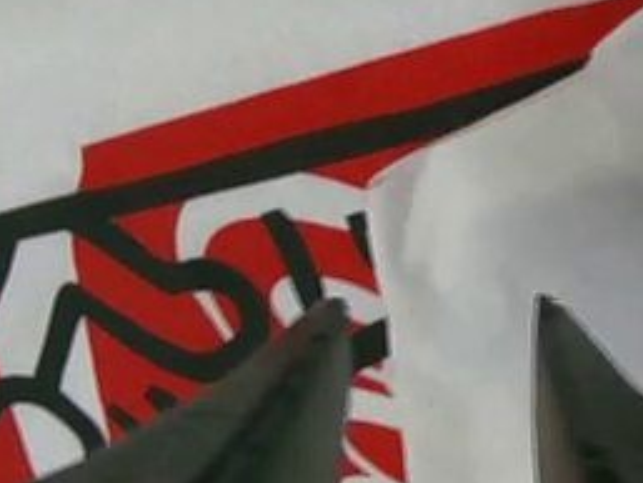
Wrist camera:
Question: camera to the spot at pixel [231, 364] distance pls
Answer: Somewhere near 21.8 centimetres.

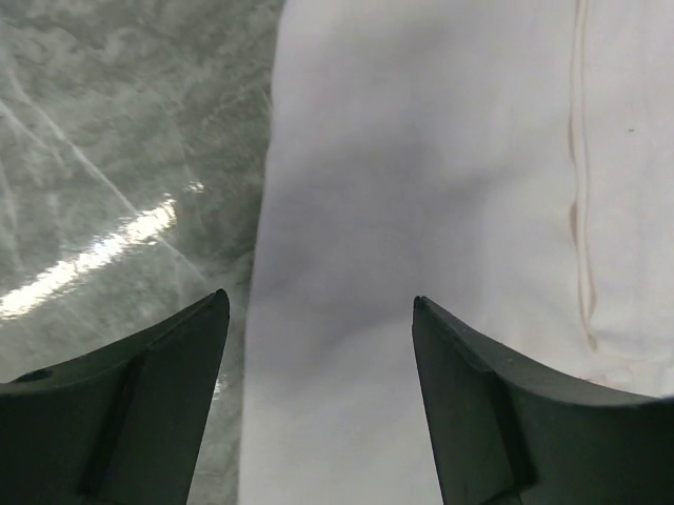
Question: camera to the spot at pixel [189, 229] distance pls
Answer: Somewhere near 16.1 centimetres.

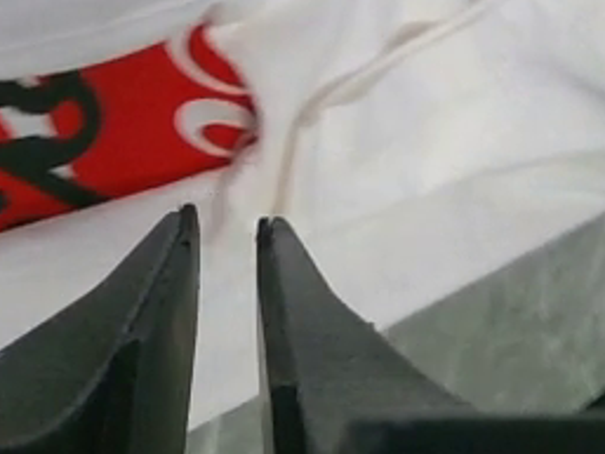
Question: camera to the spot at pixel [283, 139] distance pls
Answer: Somewhere near 29.6 centimetres.

